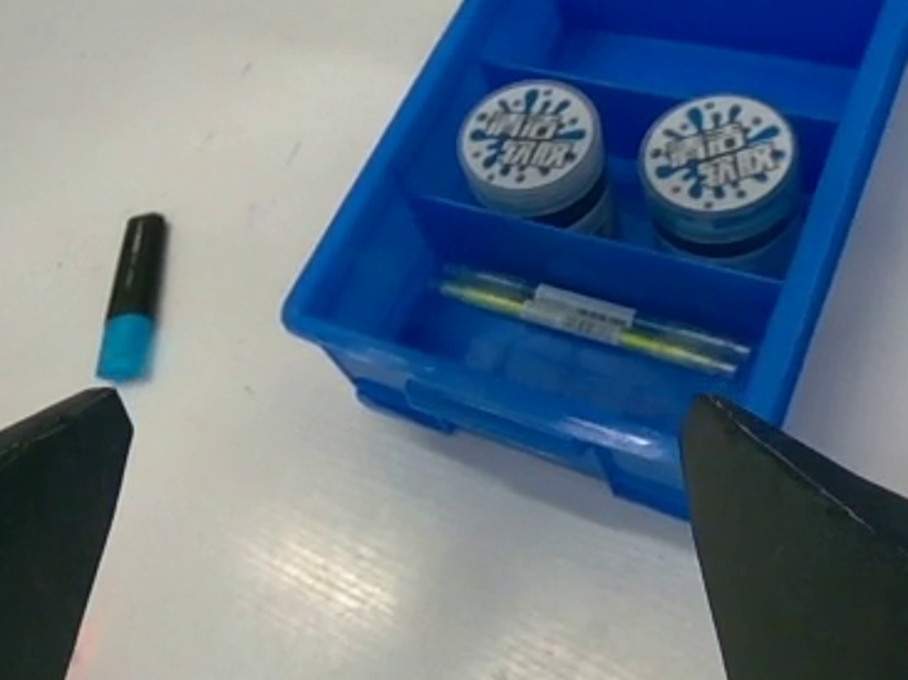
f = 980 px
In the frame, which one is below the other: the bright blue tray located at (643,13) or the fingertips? the fingertips
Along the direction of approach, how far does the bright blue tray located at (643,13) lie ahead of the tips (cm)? 36.8 cm
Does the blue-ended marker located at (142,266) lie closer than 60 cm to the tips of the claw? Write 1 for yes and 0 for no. 1
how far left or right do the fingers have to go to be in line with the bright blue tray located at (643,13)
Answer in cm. 11.4 cm to the right
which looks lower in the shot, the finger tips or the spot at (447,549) the spot at (447,549)
